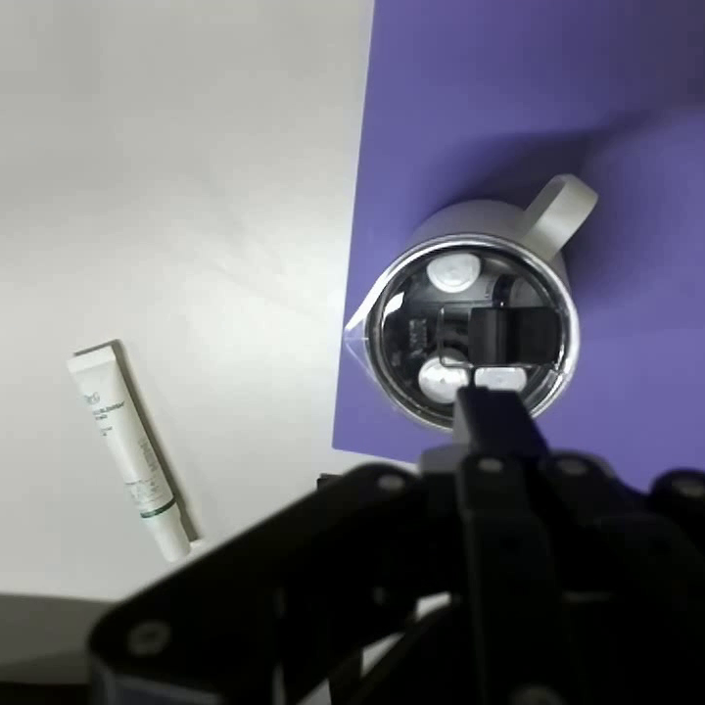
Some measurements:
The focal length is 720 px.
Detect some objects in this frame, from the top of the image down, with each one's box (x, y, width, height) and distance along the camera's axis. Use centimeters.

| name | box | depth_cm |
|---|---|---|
| white mug | [347, 174, 250, 255] | 27.8 |
| white tube | [68, 346, 122, 216] | 43.3 |

